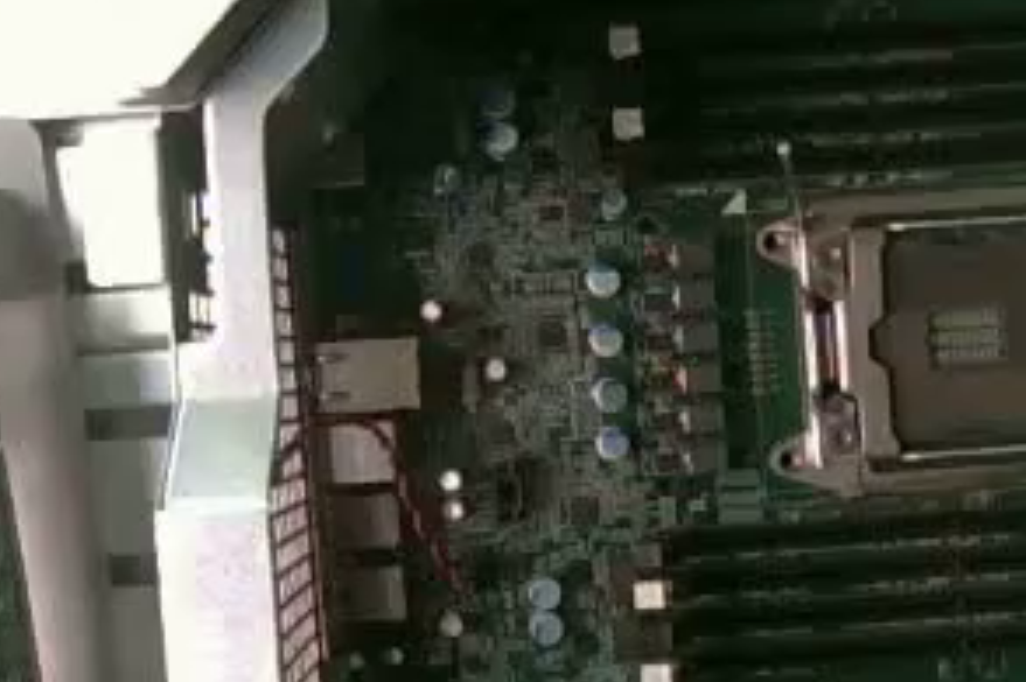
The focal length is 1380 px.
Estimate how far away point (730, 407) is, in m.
0.353
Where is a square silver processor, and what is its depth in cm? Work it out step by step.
Position in the image: (964, 320)
Opposite edges: (952, 195), (970, 484)
Size in the image = sqrt((970 - 952)^2 + (484 - 195)^2) = 290 px
Actual size: about 7.4 cm
Depth = focal length * actual size / size in the image = 1380 * 7.4 / 290 = 35.2 cm
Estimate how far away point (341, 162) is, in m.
0.328
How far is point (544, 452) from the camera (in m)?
0.352
